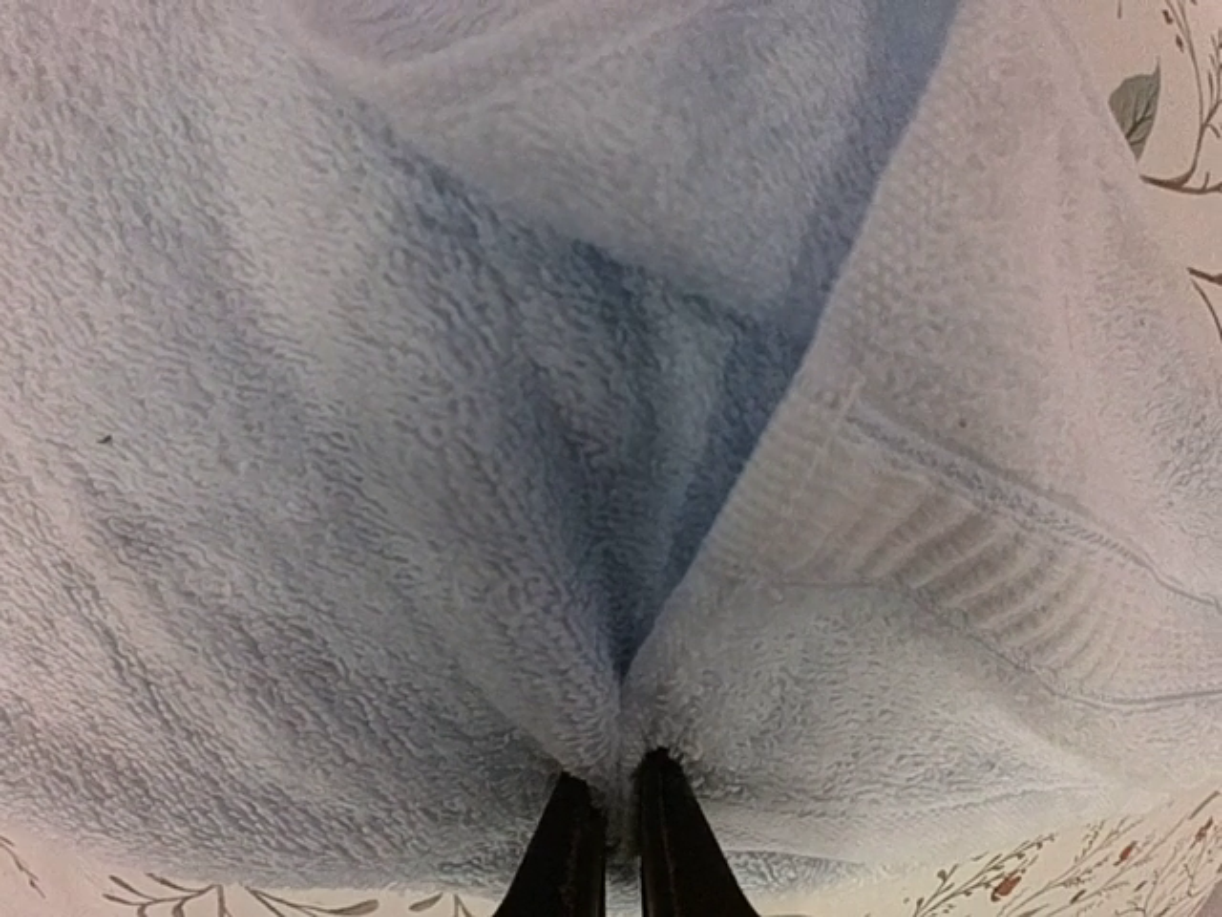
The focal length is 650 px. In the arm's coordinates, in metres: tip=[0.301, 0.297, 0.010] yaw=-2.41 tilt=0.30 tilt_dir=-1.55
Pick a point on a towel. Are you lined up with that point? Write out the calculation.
Towel: at (520, 390)
Going straight down, the gripper lands at: (622, 787)
Offset right in the picture ≈ -0.011 m
Offset up in the picture ≈ 0.062 m
Picture right, in the arm's axes = (cos(yaw), sin(yaw)) = (cos(-2.41), sin(-2.41)) = (-0.744, -0.668)
Picture up, in the arm's axes = (-sin(yaw), cos(yaw)) = (0.668, -0.744)
Move = offset right × picture right + offset up × picture up = -0.011 × (-0.744, -0.668) + 0.062 × (0.668, -0.744) = (0.050, -0.039) m
New position = tip + move = (0.301, 0.297) + (0.050, -0.039) = (0.351, 0.258) m
Distance to move = √(0.050² + (-0.039)²) = 0.063 m
Lined up (within 0.02 m)? 0.063 ≥ 0.02, so no
